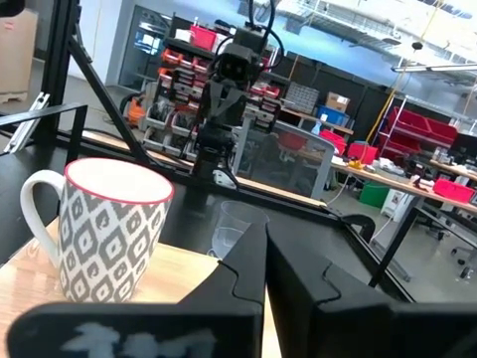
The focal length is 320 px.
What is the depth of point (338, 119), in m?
4.00
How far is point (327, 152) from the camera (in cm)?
147.8
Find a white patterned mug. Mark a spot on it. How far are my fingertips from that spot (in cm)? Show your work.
Where the fingertips would meet: at (262, 235), depth ~ 10.9 cm
White patterned mug: at (114, 194), depth ~ 22.6 cm
Forward = object depth - fingertip depth = 22.6 - 10.9 = 11.7 cm
Right of the fingertips ~ -9.3 cm
Down from the fingertips ~ -0.9 cm
Distance = sqrt(forward**2 + right**2 + down**2) = sqrt(11.7**2 + (-9.3)**2 + (-0.9)**2) = 15.0 cm
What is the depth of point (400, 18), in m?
4.16
